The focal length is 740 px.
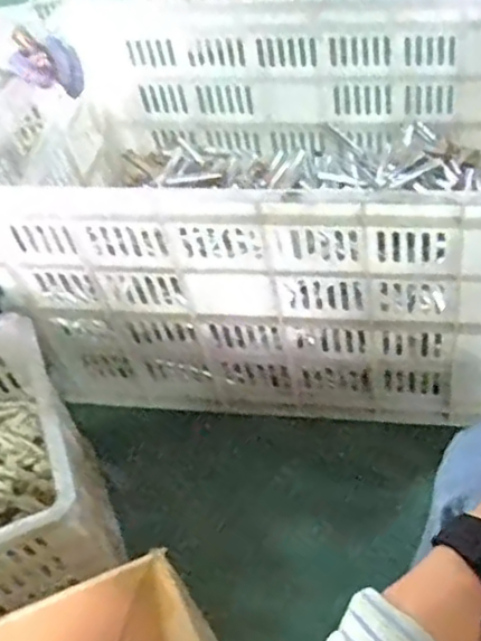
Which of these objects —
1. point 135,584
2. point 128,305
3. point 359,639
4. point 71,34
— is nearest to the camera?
point 359,639

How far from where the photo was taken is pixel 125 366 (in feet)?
3.521

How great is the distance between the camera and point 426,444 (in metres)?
1.002

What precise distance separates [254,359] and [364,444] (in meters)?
0.198

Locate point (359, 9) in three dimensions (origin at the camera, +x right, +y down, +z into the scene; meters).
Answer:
(0.171, -0.443, 1.050)

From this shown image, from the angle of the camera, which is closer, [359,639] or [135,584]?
[359,639]

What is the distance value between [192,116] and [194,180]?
122mm

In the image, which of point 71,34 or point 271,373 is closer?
point 271,373

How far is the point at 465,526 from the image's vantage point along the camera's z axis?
37.5cm

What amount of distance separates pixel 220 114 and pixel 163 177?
0.148m

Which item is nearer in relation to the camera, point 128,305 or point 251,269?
point 251,269

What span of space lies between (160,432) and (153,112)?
1.755ft

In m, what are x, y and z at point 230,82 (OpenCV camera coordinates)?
(-0.012, -0.376, 1.188)

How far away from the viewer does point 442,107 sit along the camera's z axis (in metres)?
1.115

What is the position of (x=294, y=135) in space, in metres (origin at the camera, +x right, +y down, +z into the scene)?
(0.091, -0.301, 1.213)

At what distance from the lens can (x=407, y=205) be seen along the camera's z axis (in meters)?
0.737

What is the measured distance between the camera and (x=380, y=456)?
40.01 inches

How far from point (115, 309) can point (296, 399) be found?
10.82 inches

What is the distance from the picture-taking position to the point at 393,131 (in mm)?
1162

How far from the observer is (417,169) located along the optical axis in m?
1.083

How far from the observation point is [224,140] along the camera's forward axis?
1.269 m

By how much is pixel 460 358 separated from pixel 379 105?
450mm

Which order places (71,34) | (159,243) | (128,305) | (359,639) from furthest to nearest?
1. (71,34)
2. (128,305)
3. (159,243)
4. (359,639)
